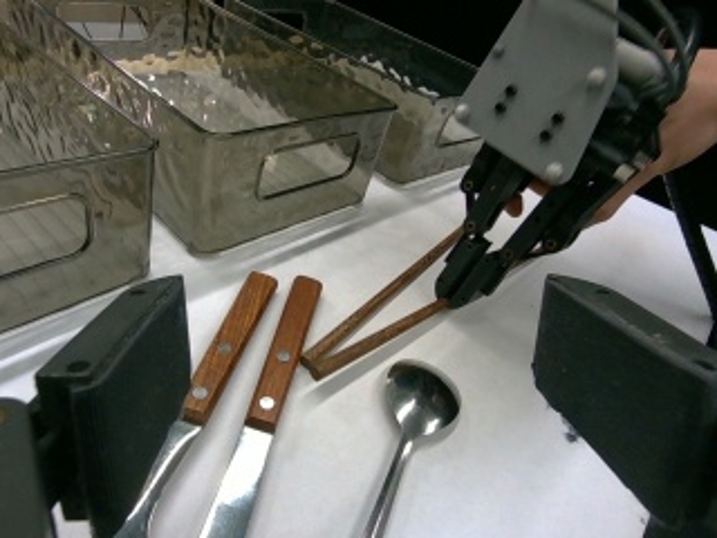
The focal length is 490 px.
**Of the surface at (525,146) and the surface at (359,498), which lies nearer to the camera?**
surface at (359,498)

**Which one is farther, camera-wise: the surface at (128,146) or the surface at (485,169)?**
surface at (485,169)

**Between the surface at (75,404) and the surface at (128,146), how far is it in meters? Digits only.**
0.191

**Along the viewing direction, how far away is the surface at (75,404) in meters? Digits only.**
0.060

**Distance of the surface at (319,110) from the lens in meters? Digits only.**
0.374

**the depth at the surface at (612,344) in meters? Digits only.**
0.081

